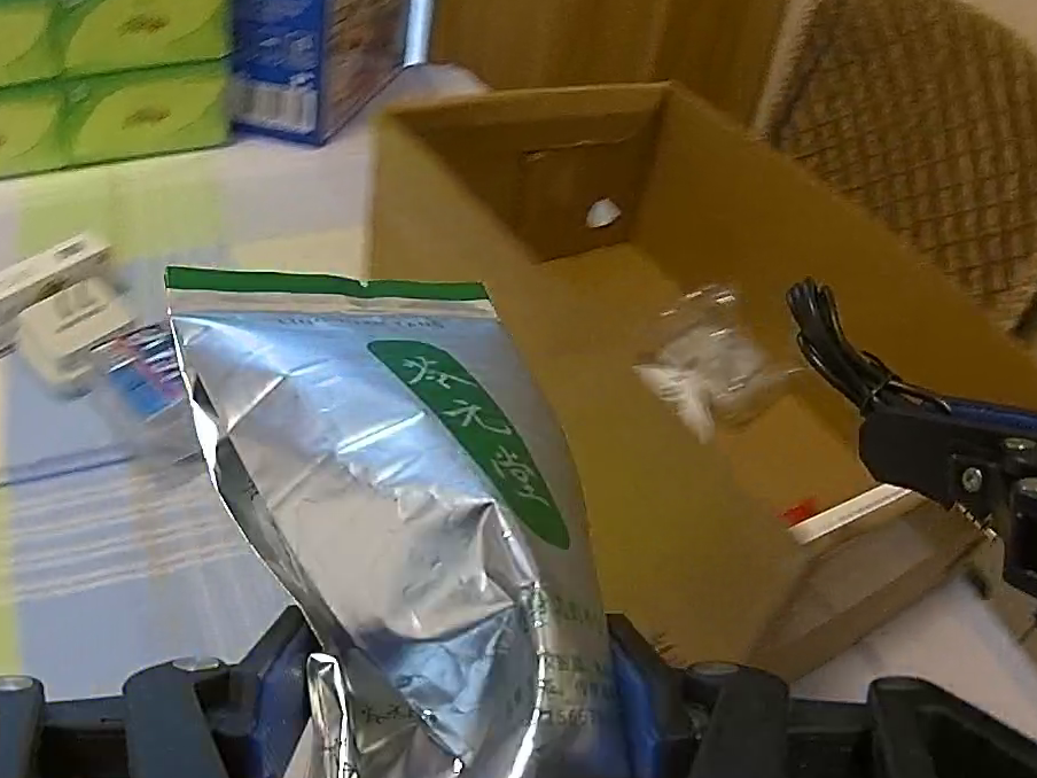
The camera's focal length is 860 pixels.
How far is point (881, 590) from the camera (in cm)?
32.4
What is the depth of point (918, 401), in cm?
19.3
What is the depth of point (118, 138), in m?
0.603
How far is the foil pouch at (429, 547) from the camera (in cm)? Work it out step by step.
Physical size ≈ 5.0 cm
Opposite edges: (283, 582), (583, 511)
Size in the image = √((583 − 283)² + (582 − 511)²) = 308 px
Distance from the camera = focal length × physical size ÷ size in the image = 860 × 5.0 ÷ 308 = 14.0 cm
